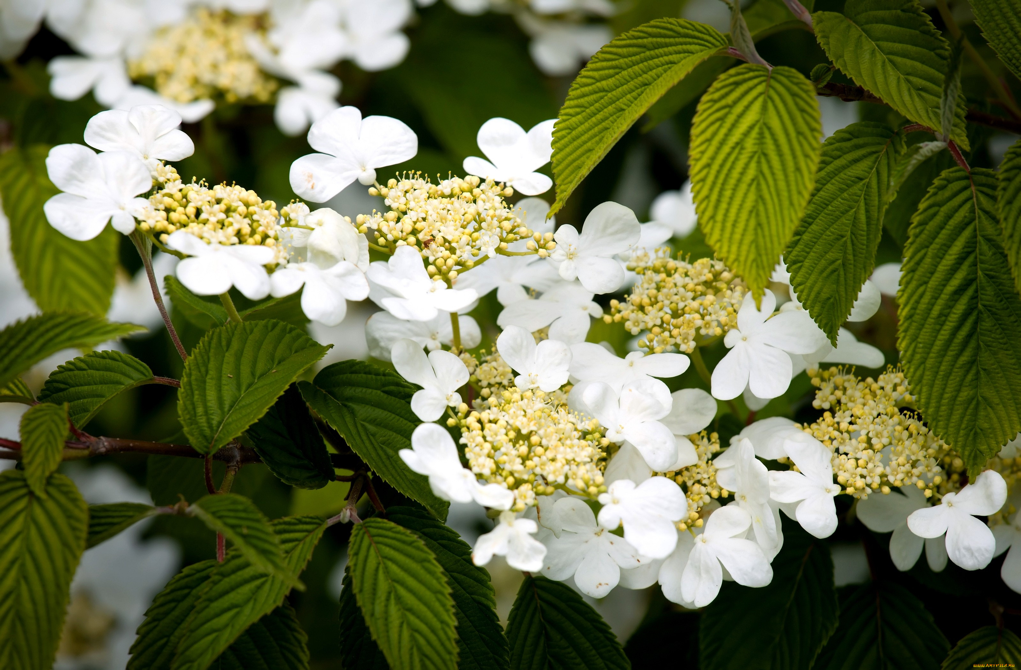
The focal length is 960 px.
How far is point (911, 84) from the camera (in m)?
0.245
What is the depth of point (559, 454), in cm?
24.2
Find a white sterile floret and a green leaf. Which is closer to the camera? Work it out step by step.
White sterile floret: pixel (349, 152), depth ≈ 27.6 cm
Green leaf: pixel (754, 166), depth ≈ 22.8 cm
Depths: 22.8 < 27.6
Closer: green leaf
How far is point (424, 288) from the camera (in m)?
0.256
